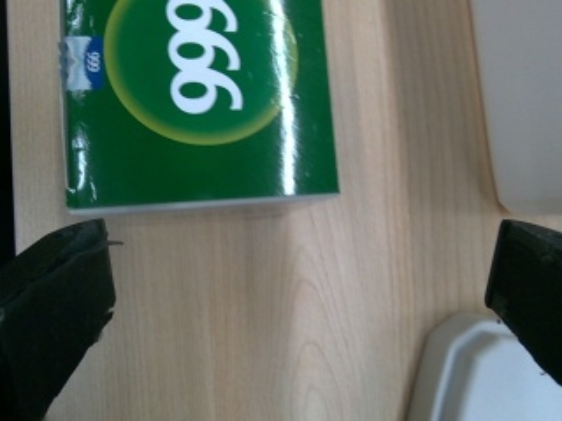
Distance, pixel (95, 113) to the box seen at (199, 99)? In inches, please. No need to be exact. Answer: Just about 1 in.
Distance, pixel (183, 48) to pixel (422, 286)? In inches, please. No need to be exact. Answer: Just about 6 in.
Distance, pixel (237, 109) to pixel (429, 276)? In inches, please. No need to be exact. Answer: Just about 6 in.
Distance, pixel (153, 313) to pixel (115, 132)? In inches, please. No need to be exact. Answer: Just about 4 in.
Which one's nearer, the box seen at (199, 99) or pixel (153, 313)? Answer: The box seen at (199, 99) is in front.
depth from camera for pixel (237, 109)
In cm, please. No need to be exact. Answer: It's about 11 cm away.
